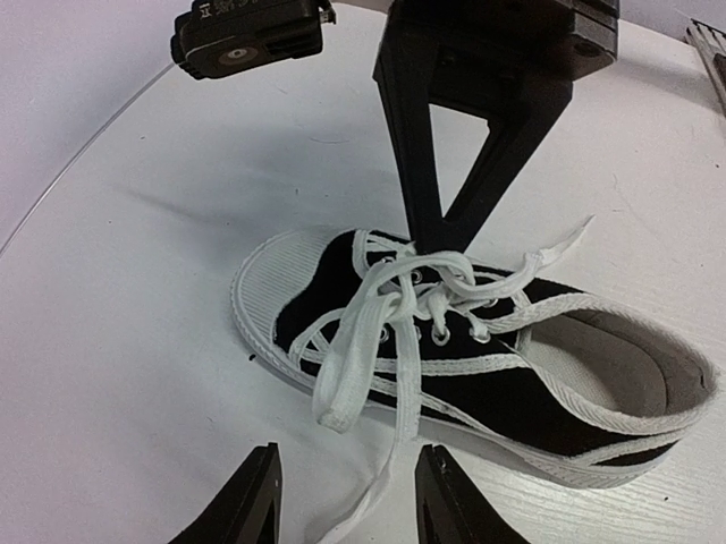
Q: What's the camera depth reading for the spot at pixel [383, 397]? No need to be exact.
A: Roughly 15 cm.
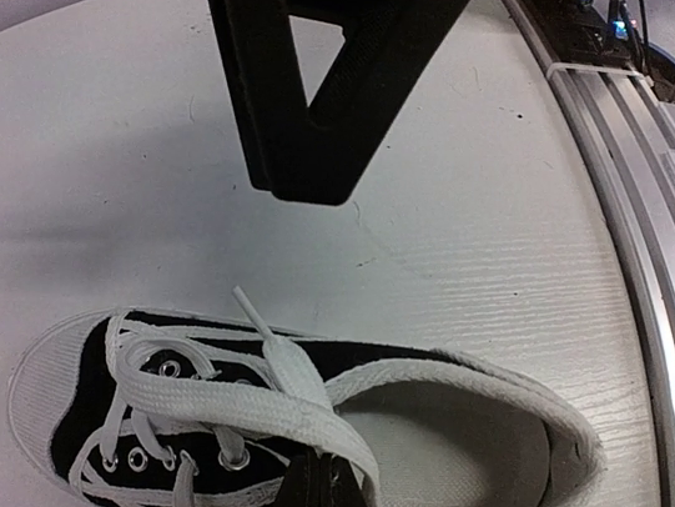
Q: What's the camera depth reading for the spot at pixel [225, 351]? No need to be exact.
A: Roughly 14 cm.
